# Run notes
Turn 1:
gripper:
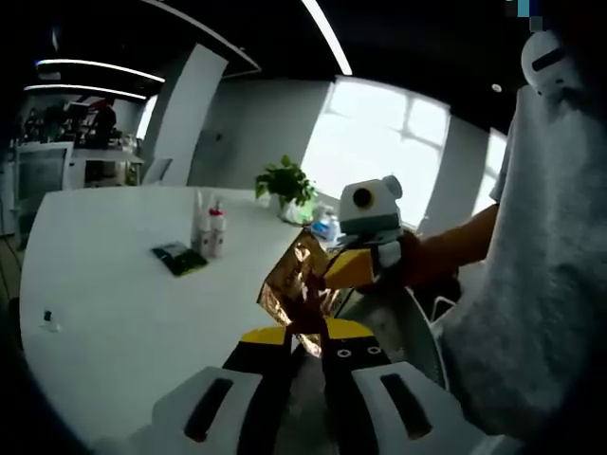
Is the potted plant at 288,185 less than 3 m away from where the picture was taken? Yes.
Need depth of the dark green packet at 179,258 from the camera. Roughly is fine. ~0.4 m.
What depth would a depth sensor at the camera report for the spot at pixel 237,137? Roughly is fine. ~3.0 m.
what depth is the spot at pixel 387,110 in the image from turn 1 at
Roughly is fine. ~2.2 m.
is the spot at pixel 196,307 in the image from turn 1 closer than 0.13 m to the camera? No.
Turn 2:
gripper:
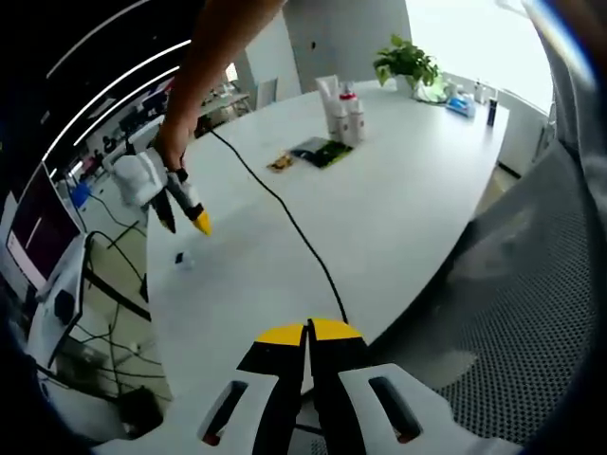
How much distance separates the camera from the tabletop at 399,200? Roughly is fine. ~0.3 m.
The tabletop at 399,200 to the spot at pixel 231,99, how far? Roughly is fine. ~2.8 m.
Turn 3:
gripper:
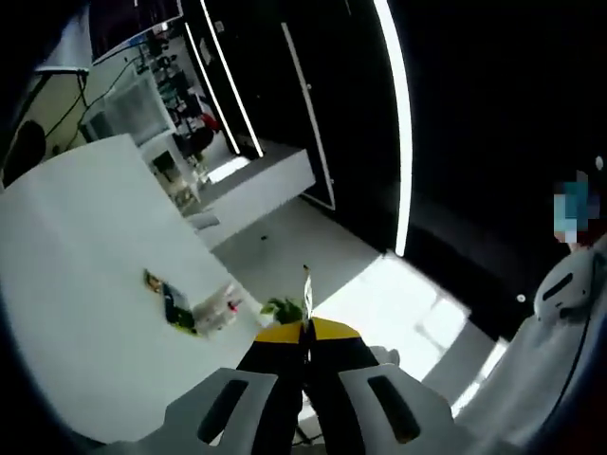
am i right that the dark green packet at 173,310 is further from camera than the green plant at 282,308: No.
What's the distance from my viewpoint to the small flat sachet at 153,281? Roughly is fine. ~0.4 m.
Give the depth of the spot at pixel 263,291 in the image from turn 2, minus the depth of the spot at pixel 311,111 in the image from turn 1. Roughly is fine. -2.3 m.
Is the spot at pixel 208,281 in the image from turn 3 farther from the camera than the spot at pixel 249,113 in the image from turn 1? No.
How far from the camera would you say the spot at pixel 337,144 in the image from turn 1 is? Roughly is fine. ~2.5 m.
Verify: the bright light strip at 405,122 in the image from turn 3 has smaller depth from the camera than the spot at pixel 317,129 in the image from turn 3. Yes.
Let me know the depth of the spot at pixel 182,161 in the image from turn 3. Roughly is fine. ~2.5 m.
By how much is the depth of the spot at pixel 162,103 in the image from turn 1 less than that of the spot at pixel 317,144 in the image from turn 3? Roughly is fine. 1.1 m.
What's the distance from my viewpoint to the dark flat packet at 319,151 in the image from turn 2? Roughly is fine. ~0.5 m.
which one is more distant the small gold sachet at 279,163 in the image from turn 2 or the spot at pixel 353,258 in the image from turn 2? The small gold sachet at 279,163 in the image from turn 2.
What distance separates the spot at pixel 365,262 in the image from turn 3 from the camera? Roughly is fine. ~3.0 m.
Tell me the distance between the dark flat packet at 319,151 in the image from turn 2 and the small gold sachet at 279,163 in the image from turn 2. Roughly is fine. ~0.1 m.
